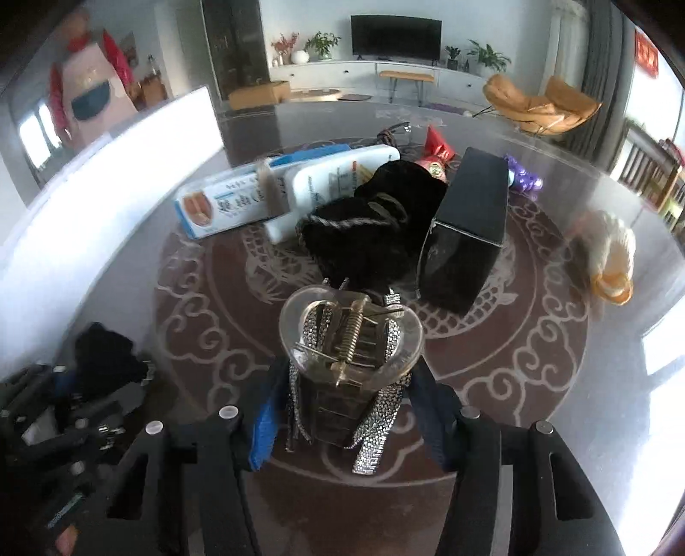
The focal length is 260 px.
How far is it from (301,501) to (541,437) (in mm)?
86

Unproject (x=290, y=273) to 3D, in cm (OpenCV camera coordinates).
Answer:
(-3.0, -1.1, 13.8)

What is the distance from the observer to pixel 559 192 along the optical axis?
0.672 feet

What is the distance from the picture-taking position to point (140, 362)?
0.10 m

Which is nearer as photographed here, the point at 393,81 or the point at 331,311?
the point at 331,311

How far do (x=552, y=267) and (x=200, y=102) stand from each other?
0.35m

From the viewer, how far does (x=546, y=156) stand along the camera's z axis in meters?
0.26

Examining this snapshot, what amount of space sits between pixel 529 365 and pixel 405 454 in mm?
76

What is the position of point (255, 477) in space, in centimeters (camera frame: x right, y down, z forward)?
(-3.6, 7.1, 8.1)

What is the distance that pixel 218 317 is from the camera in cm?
12.3

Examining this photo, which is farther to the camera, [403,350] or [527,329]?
[527,329]

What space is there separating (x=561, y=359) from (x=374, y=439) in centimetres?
10.8

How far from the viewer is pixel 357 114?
0.29m

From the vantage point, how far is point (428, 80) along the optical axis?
1.72 m

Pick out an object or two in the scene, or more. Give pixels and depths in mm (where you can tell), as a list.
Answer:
- rhinestone bow [373,432]: 88 mm
- purple toy [522,175]: 190 mm
- red packet [437,150]
- blue-white carton [240,201]
- black box [467,223]
- white bottle [330,180]

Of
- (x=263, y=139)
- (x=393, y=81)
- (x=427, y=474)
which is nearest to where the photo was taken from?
(x=427, y=474)

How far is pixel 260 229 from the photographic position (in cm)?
16.0

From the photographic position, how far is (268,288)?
13.2 centimetres
